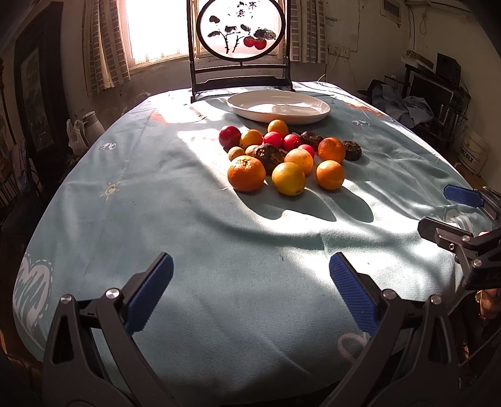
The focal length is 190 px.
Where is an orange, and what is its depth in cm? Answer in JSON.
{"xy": [246, 171], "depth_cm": 21.5}
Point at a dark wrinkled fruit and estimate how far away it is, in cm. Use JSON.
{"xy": [353, 151], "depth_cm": 28.1}
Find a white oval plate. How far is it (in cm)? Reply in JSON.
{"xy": [265, 106], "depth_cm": 47.3}
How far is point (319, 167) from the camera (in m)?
0.226
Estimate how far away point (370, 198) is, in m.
0.218
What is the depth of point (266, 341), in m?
0.104
